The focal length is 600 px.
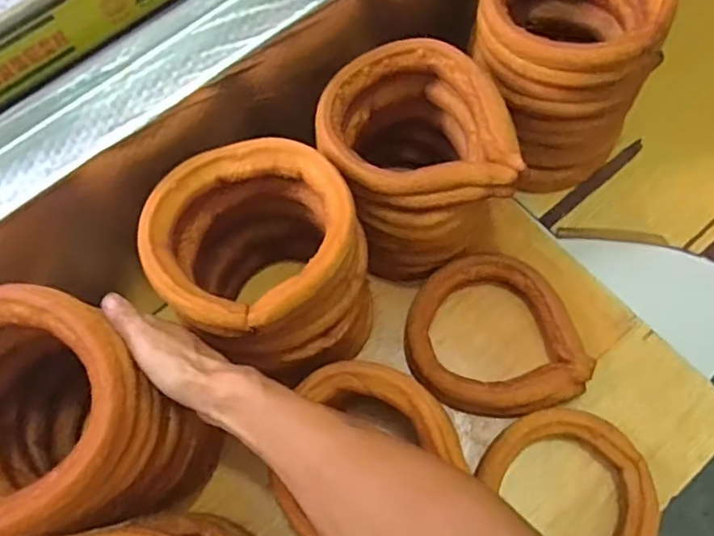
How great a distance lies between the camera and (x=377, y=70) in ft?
2.096

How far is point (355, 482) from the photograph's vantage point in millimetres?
363

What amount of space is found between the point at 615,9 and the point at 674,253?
316 millimetres

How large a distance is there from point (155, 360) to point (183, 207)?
18.3cm

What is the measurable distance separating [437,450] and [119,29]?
480mm

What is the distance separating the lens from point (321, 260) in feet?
1.726

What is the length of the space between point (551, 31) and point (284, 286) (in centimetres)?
50.3

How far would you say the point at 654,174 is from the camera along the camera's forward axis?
0.835m

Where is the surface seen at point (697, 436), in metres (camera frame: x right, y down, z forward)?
(0.397, 0.196, 0.700)

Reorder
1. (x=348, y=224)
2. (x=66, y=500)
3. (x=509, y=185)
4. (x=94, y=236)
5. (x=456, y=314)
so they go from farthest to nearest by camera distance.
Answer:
(x=456, y=314) > (x=94, y=236) > (x=509, y=185) > (x=348, y=224) > (x=66, y=500)

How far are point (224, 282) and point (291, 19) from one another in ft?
1.070

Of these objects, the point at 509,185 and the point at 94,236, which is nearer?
the point at 509,185

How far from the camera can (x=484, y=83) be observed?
0.605 meters

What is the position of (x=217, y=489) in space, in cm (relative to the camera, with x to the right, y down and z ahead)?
(-16.4, 26.1, 70.9)

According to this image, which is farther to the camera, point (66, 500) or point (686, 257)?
point (686, 257)

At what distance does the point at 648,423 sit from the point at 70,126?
695 millimetres

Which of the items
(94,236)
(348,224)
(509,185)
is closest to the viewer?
(348,224)

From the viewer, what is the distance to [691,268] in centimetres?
78.5

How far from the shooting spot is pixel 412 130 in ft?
2.519

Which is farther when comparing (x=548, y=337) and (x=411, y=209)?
(x=548, y=337)

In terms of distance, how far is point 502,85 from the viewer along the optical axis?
0.671m

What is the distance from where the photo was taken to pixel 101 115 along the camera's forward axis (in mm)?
538

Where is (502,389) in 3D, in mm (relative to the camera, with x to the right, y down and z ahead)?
(165, 138, 681)
